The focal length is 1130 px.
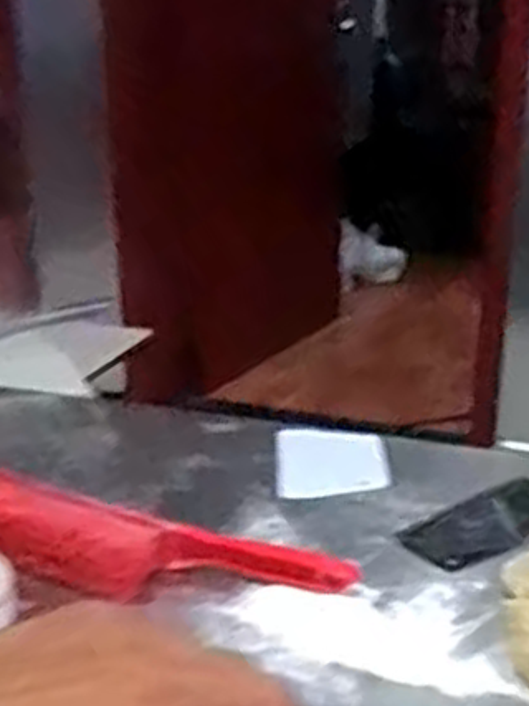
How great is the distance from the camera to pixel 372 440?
1168 mm

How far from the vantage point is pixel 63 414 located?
4.204 ft

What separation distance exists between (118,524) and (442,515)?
11.62 inches

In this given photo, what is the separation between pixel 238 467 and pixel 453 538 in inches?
9.37

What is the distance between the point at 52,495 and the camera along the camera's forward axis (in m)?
0.993

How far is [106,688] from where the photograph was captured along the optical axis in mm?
307

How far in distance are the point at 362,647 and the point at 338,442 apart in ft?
1.223

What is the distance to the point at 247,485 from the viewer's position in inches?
42.42

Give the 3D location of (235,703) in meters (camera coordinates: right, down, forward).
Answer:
(-0.009, 0.102, 0.320)

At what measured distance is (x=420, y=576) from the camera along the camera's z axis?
0.926 m

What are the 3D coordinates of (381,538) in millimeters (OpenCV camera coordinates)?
(103, 165, 989)

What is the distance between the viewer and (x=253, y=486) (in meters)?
1.074

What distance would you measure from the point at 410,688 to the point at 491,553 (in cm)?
19.9

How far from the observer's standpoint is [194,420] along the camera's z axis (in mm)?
1245

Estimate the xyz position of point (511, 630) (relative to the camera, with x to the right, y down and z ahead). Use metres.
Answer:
(0.183, 0.206, 0.814)

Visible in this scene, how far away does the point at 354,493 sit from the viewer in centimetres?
106.3

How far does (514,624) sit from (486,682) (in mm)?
54
